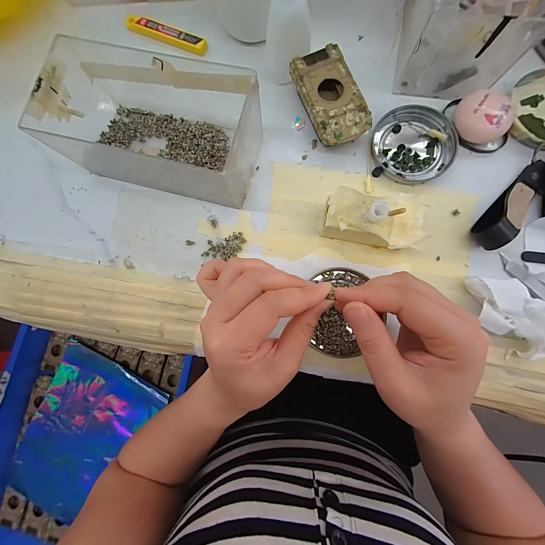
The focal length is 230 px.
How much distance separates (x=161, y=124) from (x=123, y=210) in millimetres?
102

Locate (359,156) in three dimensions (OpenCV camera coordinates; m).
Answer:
(0.090, -0.119, 0.240)

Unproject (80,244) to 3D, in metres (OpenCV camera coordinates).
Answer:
(-0.205, -0.030, 0.250)

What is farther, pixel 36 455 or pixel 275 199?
pixel 36 455

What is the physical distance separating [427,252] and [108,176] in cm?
33.8

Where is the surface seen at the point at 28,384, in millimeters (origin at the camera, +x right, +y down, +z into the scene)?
(-517, 238, 498)

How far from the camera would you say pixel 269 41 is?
223mm

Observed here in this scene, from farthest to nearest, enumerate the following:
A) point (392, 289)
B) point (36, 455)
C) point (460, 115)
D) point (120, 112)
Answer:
point (36, 455), point (120, 112), point (460, 115), point (392, 289)

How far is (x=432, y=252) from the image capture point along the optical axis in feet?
0.73

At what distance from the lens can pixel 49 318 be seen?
0.803ft

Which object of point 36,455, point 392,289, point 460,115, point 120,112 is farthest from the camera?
point 36,455

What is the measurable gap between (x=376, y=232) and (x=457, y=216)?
0.10 meters

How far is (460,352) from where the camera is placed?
13.0cm

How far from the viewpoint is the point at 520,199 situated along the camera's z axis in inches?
8.47

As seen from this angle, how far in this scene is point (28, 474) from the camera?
0.49m

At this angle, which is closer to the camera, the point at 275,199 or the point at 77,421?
the point at 275,199

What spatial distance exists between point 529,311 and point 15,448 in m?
0.87

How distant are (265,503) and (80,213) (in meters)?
0.32

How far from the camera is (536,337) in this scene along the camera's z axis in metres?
0.19

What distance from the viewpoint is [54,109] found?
0.21m

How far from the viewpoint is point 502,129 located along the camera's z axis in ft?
0.71

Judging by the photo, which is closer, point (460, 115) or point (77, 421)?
point (460, 115)

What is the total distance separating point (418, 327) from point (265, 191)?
0.18 meters
